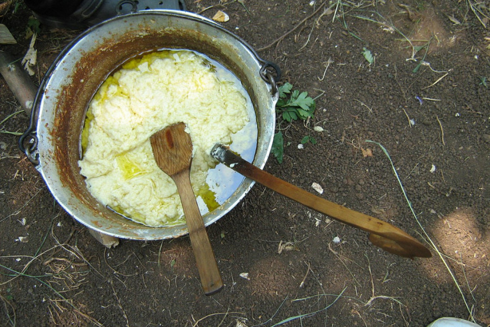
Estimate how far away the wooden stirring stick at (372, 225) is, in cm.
64.1
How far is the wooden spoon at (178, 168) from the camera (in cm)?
74.5
